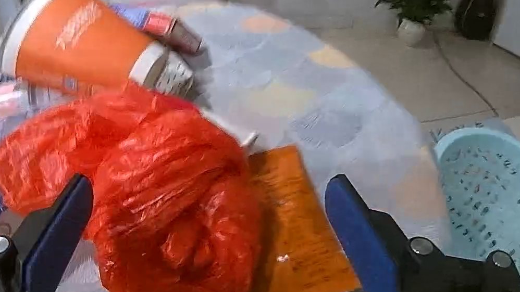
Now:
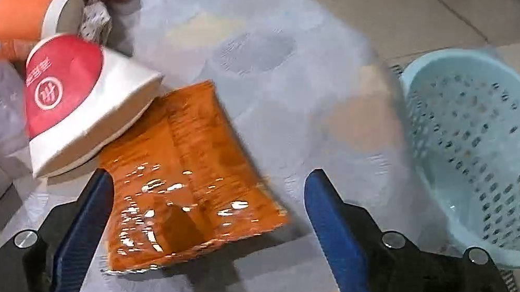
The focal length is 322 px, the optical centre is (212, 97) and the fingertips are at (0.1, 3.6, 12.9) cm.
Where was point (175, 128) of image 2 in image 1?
[268, 190]
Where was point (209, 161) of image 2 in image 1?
[301, 226]
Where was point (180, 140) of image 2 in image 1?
[273, 202]
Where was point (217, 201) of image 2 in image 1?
[306, 263]
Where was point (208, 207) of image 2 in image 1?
[299, 268]
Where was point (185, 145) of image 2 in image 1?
[278, 208]
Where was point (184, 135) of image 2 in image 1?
[276, 198]
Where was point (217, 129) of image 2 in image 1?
[306, 196]
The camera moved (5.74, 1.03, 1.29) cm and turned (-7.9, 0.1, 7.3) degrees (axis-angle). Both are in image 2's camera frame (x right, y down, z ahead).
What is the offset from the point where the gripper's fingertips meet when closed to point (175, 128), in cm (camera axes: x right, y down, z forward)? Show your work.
In image 1: (268, 190)
Lens distortion: small
Without the rotation = (268, 190) rotated by (7.9, -0.1, -7.3) degrees = (274, 136)
Parallax in x = 274 - 175 = 99 px
Pixels from centre = 274 - 212 = 62 px
Depth = (focal length * move right - pixels from centre * move ahead) / parallax = (322 * 5.74 - 62 * 1.29) / 99 = (1848.28 - 79.98) / 99 = 1768.3 / 99 = 17.9 cm
Right of the camera = (x - centre x) * depth / focal length = (175 - 212) * 17.9 / 322 = -2.1 cm
Down from the camera = (y - centre y) * depth / focal length = (128 - 97) * 17.9 / 322 = 1.7 cm
From the fingertips = (right, down, depth) - fingertips = (-2.1, 1.7, 17.9) - (0.1, 3.6, 12.9) = (-2.2, -1.9, 5.0) cm
If I closed now, would that point be between the fingertips? no
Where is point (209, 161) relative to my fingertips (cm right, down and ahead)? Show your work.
In image 1: (301, 226)
Lens distortion: too large to triangulate
Depth by eye ~ 15.8 cm
Right of the camera = (x - centre x) * depth / focal length = (209 - 212) * 15.8 / 322 = -0.1 cm
Down from the camera = (y - centre y) * depth / focal length = (161 - 97) * 15.8 / 322 = 3.1 cm
From the fingertips = (right, down, depth) - fingertips = (-0.1, 3.1, 15.8) - (0.1, 3.6, 12.9) = (-0.2, -0.5, 2.9) cm
If I closed now, would that point be between the fingertips? no
